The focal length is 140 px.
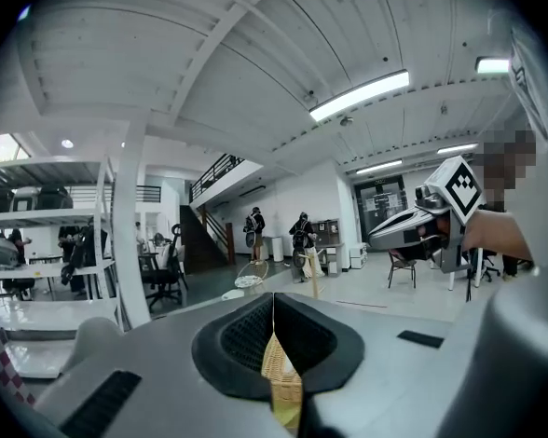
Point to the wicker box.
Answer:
[280, 370]

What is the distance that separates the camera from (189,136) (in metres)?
1.700

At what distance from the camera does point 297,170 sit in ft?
12.101

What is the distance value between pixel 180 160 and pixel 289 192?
5.742 m

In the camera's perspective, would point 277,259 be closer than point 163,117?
No

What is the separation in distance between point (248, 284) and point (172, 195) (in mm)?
3136

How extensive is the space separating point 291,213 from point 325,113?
2821 mm

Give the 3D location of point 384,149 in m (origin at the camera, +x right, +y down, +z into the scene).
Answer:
(2.785, -1.777, 2.846)

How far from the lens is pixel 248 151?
243.5cm

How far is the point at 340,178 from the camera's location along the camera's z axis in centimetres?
352.3

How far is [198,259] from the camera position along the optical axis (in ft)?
12.315

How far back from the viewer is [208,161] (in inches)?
269.85

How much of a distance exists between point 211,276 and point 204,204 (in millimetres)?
3523

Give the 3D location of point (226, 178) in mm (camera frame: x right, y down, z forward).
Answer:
(-1457, -1245, 4094)

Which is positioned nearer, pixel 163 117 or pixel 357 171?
pixel 163 117

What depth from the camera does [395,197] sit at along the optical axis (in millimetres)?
4156

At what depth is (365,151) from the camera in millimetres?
2992

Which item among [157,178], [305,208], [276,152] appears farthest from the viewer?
[157,178]
